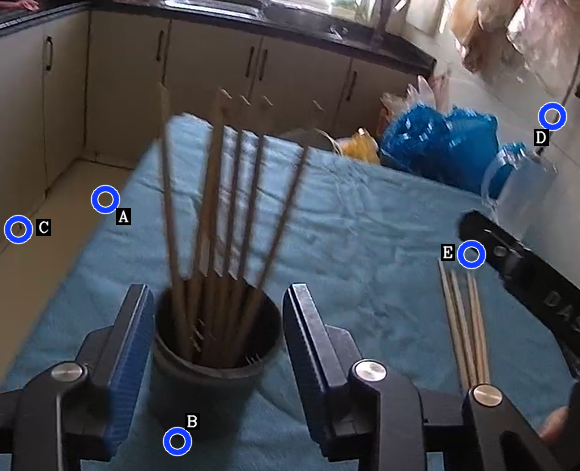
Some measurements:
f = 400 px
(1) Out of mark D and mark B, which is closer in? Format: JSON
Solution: {"estimate": "mark B"}
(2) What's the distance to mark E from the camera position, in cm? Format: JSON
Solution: {"estimate_cm": 57.5}
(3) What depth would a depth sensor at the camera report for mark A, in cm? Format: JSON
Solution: {"estimate_cm": 152.1}
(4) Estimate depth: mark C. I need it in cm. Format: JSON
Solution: {"estimate_cm": 121.7}
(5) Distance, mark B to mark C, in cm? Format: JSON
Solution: {"estimate_cm": 133.5}
